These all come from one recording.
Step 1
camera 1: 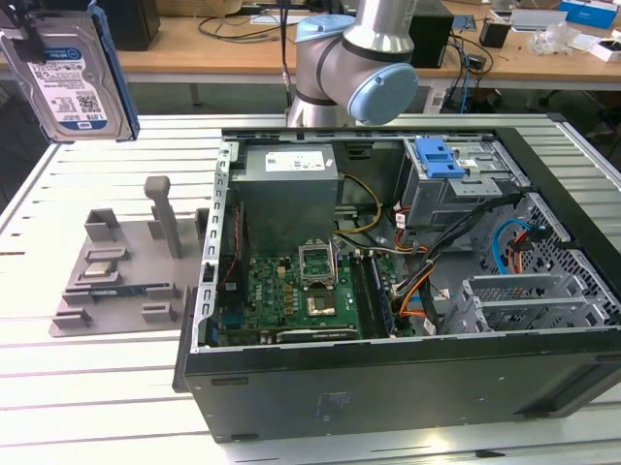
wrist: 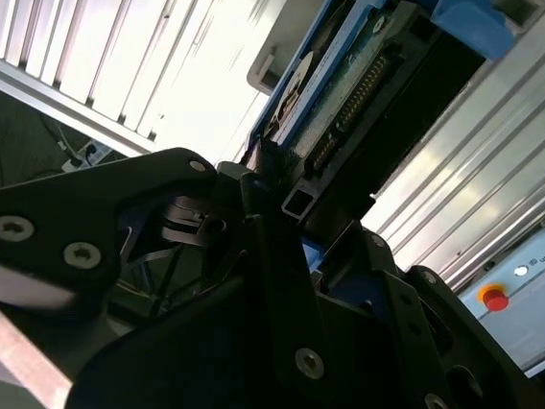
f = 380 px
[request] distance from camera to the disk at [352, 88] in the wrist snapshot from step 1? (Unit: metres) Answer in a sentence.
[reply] The depth is 0.108 metres.
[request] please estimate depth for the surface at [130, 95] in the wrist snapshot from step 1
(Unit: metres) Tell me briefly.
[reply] About 0.440 metres from the camera.
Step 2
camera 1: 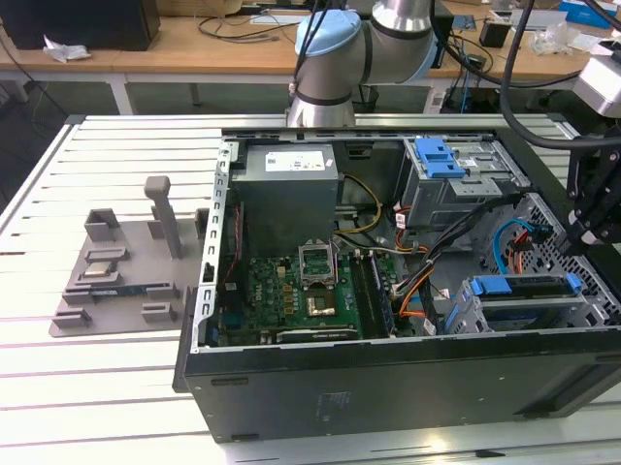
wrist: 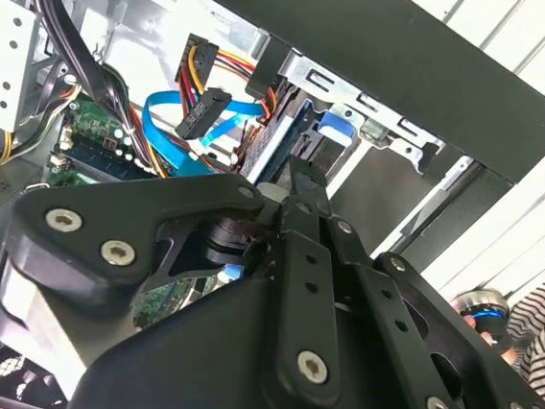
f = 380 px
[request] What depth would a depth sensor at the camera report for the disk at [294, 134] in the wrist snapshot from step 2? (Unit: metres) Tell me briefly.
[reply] Depth: 0.194 metres.
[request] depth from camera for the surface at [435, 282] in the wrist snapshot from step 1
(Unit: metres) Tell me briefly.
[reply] 0.122 metres, roughly.
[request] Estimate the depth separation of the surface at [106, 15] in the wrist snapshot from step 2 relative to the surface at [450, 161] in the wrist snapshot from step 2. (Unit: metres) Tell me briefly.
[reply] Roughly 0.073 metres farther from the camera.
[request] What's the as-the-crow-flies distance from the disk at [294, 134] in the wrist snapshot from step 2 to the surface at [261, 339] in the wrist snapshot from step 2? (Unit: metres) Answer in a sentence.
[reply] I get 0.134 metres.
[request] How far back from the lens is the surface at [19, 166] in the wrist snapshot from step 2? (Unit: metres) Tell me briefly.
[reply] Around 0.360 metres.
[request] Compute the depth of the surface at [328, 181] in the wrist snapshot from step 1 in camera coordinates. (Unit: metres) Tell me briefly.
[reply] About 0.116 metres.
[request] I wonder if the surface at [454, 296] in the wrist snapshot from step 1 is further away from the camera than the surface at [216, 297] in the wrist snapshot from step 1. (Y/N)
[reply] Y
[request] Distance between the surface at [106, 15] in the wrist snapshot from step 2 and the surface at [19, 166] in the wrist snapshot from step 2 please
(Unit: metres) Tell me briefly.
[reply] Approximately 0.194 metres.
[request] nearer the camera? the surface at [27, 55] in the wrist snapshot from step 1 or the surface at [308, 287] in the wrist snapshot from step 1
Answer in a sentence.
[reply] Pretty sure it's the surface at [308, 287] in the wrist snapshot from step 1.
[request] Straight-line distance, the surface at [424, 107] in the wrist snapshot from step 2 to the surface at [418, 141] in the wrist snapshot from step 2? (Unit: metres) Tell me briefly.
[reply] Around 0.019 metres.
